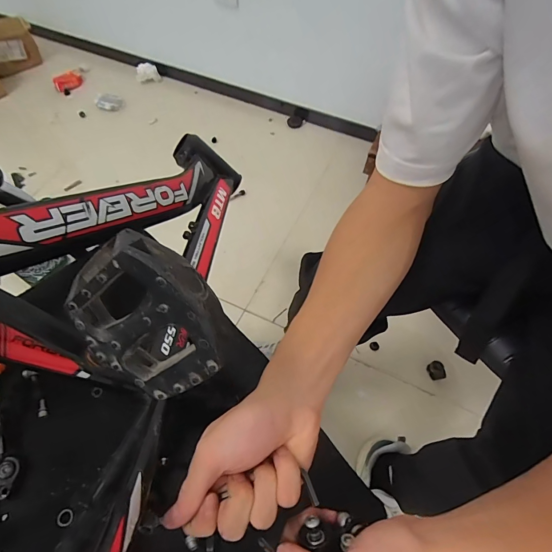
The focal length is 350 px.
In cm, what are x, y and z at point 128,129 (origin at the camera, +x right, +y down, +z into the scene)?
(-53.0, -51.8, 127.2)

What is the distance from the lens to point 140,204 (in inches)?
17.20

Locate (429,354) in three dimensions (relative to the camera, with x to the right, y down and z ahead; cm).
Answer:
(38.1, 19.9, 87.2)

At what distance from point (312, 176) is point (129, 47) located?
2.875 ft

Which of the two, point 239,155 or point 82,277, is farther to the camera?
point 239,155

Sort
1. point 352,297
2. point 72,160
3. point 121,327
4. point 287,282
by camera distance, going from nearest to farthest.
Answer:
point 121,327
point 352,297
point 287,282
point 72,160

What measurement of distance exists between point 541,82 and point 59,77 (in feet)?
5.17

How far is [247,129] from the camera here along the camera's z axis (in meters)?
1.32

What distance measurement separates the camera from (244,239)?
1.08m

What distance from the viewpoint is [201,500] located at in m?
0.23

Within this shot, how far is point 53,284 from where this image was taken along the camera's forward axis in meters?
0.40

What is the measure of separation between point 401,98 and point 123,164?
120.6cm

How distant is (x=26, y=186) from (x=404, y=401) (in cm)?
127.3

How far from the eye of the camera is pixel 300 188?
1193 mm

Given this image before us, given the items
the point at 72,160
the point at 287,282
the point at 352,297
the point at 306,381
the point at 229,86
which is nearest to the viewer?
the point at 306,381

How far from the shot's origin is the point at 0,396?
35.0cm

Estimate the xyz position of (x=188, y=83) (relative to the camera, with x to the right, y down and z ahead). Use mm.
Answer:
(-333, -718, 1362)

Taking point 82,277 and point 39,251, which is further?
point 39,251

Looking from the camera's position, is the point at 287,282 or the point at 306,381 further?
the point at 287,282

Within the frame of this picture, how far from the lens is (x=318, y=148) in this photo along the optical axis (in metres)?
1.26

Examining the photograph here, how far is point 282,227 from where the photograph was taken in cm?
111.2

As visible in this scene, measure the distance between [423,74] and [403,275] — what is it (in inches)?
6.36

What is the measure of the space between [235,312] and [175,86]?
99.5 cm
